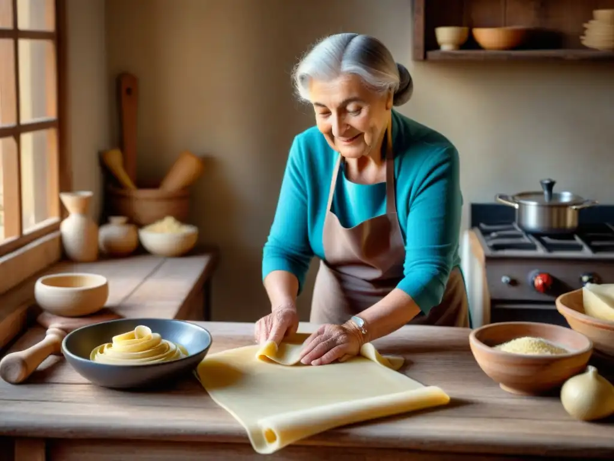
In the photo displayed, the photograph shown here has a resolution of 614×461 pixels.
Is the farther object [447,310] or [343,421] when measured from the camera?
[447,310]

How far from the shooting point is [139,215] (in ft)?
9.73

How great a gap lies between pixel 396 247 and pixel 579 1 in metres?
1.49

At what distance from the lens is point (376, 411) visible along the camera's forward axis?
132cm

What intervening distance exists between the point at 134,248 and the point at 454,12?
1512 mm

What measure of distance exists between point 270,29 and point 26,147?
106 cm

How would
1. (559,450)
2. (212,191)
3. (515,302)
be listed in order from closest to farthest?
(559,450), (515,302), (212,191)

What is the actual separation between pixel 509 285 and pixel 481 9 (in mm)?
1098

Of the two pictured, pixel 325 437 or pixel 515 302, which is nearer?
pixel 325 437

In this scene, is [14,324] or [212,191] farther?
[212,191]

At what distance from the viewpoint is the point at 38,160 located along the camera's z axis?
266cm

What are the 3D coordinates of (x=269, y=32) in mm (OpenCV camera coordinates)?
(-148, -782, 3082)

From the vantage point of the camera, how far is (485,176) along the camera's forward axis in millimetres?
3137

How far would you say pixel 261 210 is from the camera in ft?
10.5

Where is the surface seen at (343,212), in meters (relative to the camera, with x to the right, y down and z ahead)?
(0.10, -0.05, 2.11)

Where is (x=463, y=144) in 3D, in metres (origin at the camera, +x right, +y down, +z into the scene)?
(0.63, -0.34, 3.12)

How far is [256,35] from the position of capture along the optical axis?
3.08m

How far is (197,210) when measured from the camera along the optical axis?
321 centimetres

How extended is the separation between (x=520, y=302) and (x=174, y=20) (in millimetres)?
1705

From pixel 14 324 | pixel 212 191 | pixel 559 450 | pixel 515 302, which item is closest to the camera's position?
pixel 559 450

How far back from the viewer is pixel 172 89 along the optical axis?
3.14m

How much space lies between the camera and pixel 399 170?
2006 mm

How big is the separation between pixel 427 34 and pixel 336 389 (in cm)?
197
